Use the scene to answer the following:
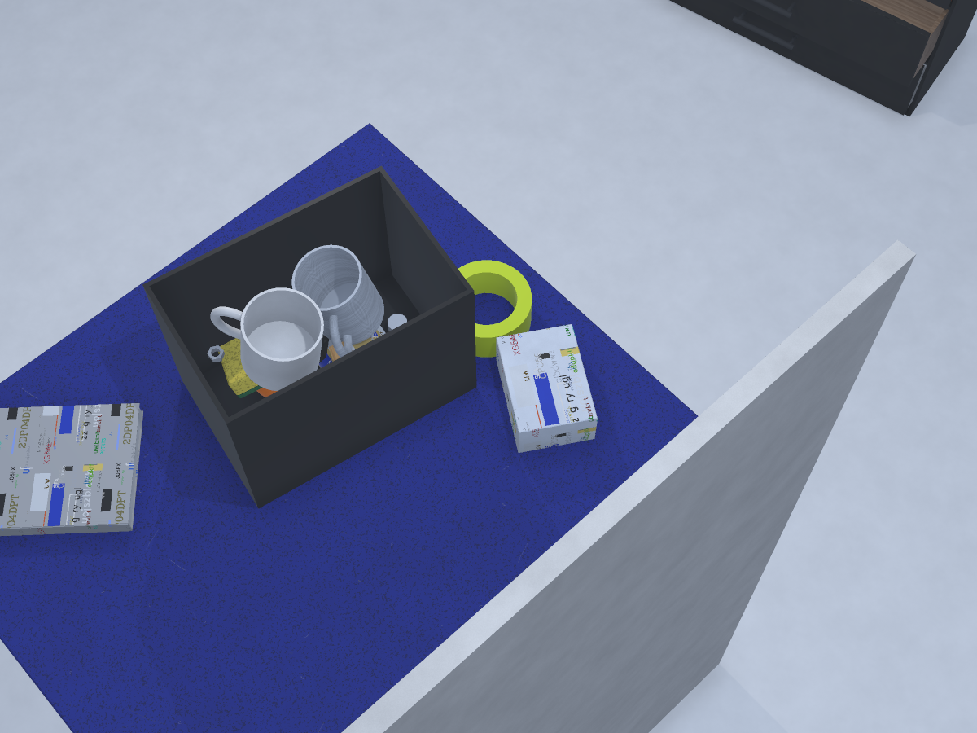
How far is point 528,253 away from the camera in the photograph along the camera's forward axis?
2566 mm

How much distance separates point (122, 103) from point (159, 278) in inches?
54.04

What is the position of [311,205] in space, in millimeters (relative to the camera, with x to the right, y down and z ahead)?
(-199, -181, 1542)

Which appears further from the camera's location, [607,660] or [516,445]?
[516,445]

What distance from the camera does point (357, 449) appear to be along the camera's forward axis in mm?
1625

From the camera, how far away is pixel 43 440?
1621mm

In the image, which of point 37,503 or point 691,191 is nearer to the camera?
point 37,503

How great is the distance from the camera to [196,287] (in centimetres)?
154.1

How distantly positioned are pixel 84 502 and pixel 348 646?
13.85 inches

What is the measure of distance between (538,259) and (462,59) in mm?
510

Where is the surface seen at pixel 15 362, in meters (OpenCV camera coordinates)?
(-0.845, -0.007, 2.456)

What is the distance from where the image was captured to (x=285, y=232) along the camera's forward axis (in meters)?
1.55

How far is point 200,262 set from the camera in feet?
4.95

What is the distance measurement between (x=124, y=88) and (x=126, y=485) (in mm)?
1398

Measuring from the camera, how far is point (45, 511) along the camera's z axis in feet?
5.17

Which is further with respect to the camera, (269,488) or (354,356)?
(269,488)

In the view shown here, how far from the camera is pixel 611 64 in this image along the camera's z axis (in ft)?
9.15
